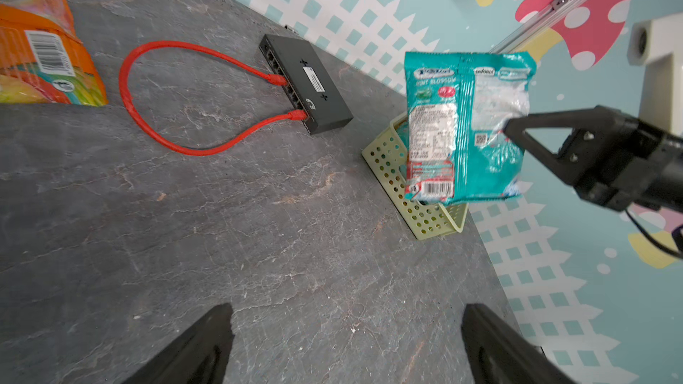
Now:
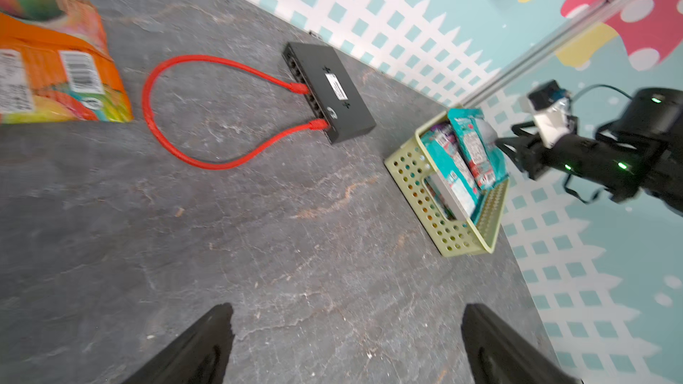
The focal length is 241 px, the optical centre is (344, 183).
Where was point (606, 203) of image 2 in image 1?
[557, 188]
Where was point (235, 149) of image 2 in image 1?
[215, 137]
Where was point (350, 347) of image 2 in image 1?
[334, 323]
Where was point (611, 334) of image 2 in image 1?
[564, 303]
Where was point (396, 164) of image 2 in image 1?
[373, 154]
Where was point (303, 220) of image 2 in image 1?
[286, 205]
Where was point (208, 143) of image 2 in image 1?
[188, 130]
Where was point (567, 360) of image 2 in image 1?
[528, 331]
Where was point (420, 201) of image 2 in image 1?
[395, 188]
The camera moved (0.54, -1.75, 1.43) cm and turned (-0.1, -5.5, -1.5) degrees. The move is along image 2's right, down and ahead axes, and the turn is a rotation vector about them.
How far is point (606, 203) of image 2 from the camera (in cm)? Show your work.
Same point in image 1: (557, 188)
Lens distortion: small
Corrected for the turn = (557, 188) rotated by (0.1, 5.5, 1.5) degrees = (602, 194)
Parallax in y = 194 - 203 = -9 px, too small to triangulate
Depth ≈ 54.7 cm
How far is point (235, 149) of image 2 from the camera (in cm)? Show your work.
Same point in image 1: (215, 137)
Lens distortion: small
Corrected for the turn = (215, 137) rotated by (0.1, 5.5, 1.5) degrees = (245, 136)
Parallax in y = 136 - 149 = -13 px
Pixels from centre = 136 - 183 = -47 px
Depth = (focal length * move down - pixels from centre * move ahead) / parallax = (241 * (-1.75) - (-47) * 1.43) / (-13) = (-421.75 - (-67.21)) / (-13) = -354.54 / (-13) = 27.3 cm
